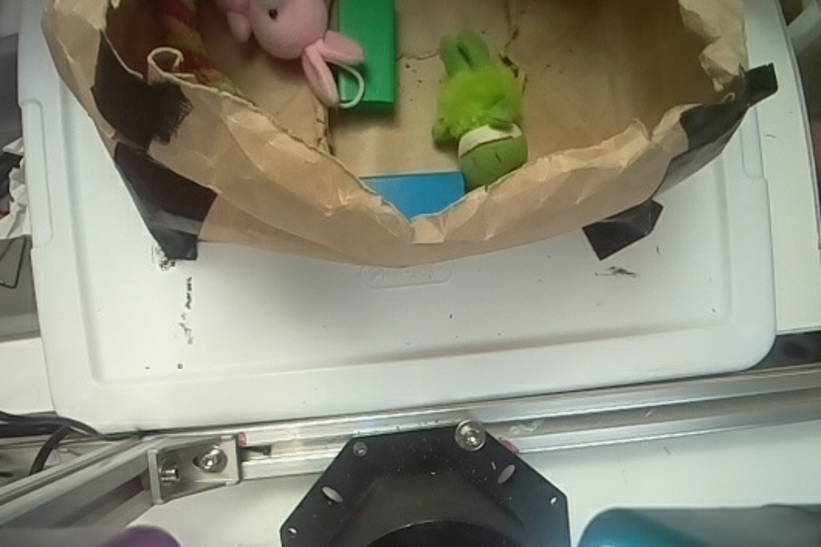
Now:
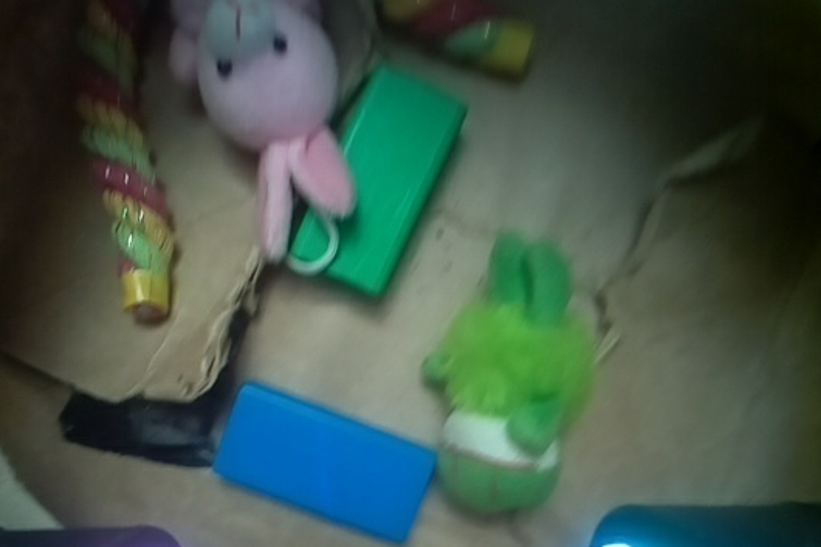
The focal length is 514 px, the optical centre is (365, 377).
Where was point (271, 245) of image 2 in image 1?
[332, 95]
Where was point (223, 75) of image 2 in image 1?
[273, 17]
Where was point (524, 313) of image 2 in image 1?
[471, 70]
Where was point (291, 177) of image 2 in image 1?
[324, 57]
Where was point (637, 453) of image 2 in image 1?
[564, 131]
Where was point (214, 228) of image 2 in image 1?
[288, 113]
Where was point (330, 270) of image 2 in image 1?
[363, 99]
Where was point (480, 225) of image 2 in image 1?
[427, 51]
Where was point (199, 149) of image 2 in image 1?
[259, 78]
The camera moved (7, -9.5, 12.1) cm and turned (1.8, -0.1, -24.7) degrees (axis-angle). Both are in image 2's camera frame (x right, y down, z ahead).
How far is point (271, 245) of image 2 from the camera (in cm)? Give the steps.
In image 1: (332, 95)
Lens distortion: small
With the camera's turn undone = (332, 95) rotated by (-1.8, 0.1, 24.7) degrees = (449, 127)
Parallax in x = 449 - 271 = 178 px
Pixels from centre = 449 - 365 = 84 px
Depth = (focal length · move right - pixels from centre · move ahead) / parallax = (514 · 7 - 84 · 12.1) / 178 = (3598 - 1016.4) / 178 = 2581.6 / 178 = 14.5 cm
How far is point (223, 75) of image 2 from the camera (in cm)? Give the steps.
In image 1: (273, 17)
Lens distortion: too large to triangulate
Depth by eye ≈ 13.4 cm
